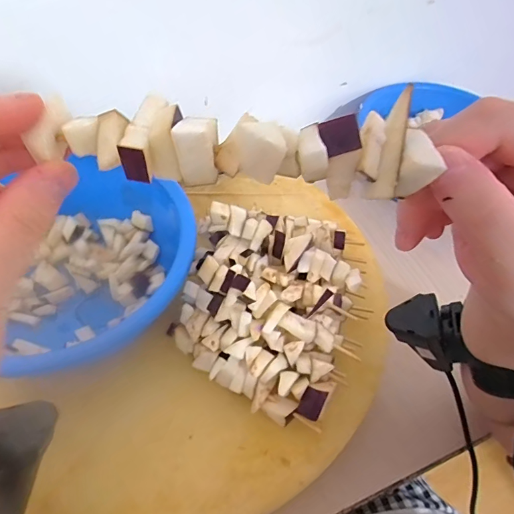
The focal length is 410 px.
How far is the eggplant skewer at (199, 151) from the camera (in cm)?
13.9
